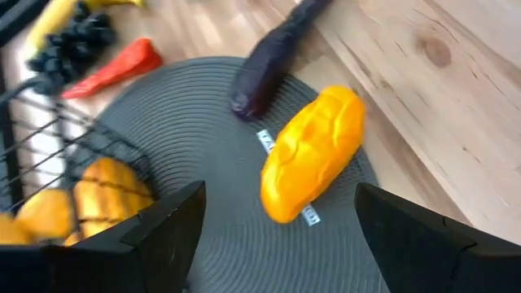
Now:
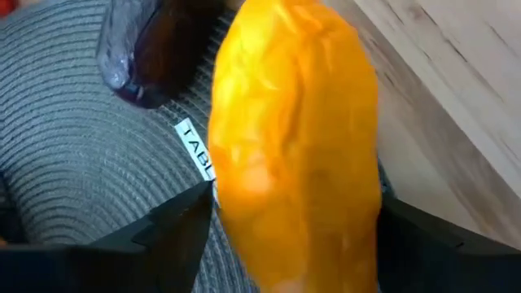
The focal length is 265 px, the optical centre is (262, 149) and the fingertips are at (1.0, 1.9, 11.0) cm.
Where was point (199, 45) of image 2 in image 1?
[273, 92]
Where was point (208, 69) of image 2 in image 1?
[277, 105]
